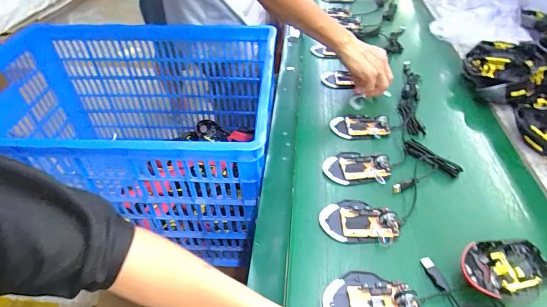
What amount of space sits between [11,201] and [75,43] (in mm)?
788

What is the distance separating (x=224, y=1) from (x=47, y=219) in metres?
0.710

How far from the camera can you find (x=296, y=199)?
1.745 feet

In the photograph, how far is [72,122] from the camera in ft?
3.348

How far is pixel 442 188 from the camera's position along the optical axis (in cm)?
53.6

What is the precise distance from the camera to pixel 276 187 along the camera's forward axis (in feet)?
1.784

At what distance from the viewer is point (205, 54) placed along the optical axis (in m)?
0.908

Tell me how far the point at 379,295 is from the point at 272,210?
188 millimetres

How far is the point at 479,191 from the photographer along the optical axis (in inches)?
20.74

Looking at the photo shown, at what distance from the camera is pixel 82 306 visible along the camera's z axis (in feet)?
3.643

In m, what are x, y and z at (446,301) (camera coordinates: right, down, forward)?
(0.211, 0.180, 0.404)

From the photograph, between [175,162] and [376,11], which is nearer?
[175,162]

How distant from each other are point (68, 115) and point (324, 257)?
0.927 metres

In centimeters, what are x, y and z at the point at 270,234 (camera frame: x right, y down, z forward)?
(-0.5, 11.7, 47.8)

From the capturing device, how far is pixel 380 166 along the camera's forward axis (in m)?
0.550

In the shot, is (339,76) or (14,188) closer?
(14,188)

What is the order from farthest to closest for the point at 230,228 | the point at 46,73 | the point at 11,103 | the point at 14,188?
the point at 46,73 > the point at 11,103 > the point at 230,228 > the point at 14,188

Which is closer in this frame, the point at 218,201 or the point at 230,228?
the point at 218,201

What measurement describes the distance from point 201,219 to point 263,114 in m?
0.257

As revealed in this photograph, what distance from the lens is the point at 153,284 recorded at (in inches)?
12.97

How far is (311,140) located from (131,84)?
24.52 inches

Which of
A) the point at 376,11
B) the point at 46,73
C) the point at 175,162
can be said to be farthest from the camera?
the point at 376,11

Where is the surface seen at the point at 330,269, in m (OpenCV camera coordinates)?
(0.075, 0.154, 0.437)
